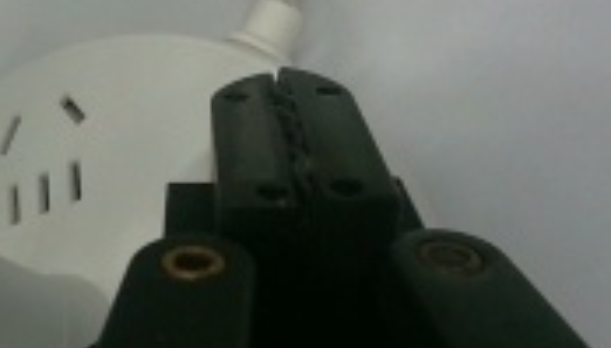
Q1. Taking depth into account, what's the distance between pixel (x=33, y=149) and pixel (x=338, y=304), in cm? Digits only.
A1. 7.4

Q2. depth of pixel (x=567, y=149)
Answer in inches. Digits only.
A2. 5.2

